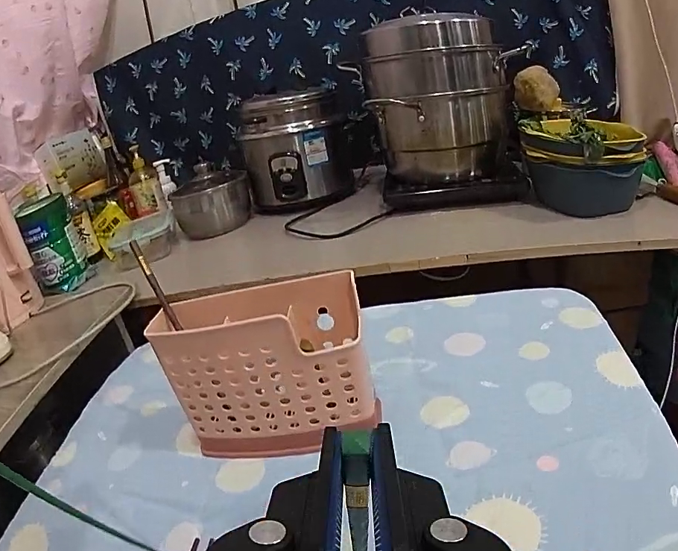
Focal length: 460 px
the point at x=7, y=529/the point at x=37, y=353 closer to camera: The point at x=7, y=529
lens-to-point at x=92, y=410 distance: 21 inches
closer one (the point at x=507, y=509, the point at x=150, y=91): The point at x=507, y=509
